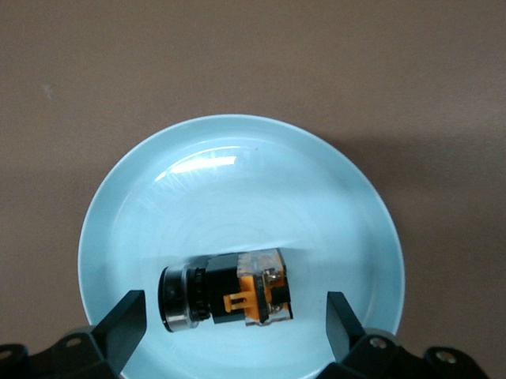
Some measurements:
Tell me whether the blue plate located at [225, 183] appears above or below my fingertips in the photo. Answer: above
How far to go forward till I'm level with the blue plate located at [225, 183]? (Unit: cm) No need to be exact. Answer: 2
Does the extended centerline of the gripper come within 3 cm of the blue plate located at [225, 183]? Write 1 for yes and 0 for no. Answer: 0
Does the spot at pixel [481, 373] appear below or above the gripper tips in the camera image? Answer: below
